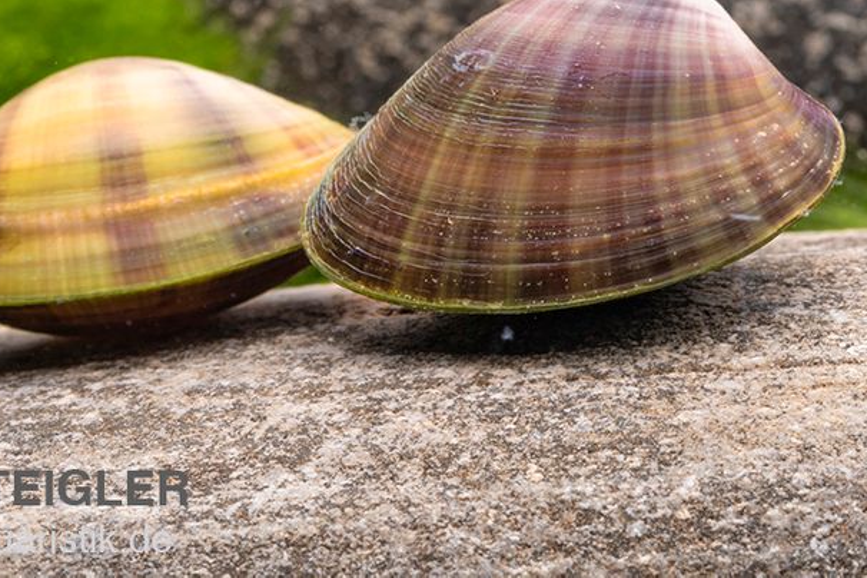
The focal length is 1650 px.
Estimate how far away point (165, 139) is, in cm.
10.2
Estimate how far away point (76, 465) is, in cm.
8.5
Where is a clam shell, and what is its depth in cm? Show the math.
Pixel: (574, 155)
Endpoints: (304, 228), (806, 95)
Apparent size = sqrt((806 - 304)^2 + (228 - 95)^2) = 519 px
Actual size ≈ 2.8 cm
Distance from the camera = focal length * actual size / apparent size = 1650 * 2.8 / 519 = 8.9 cm
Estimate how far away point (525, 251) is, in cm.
8.7
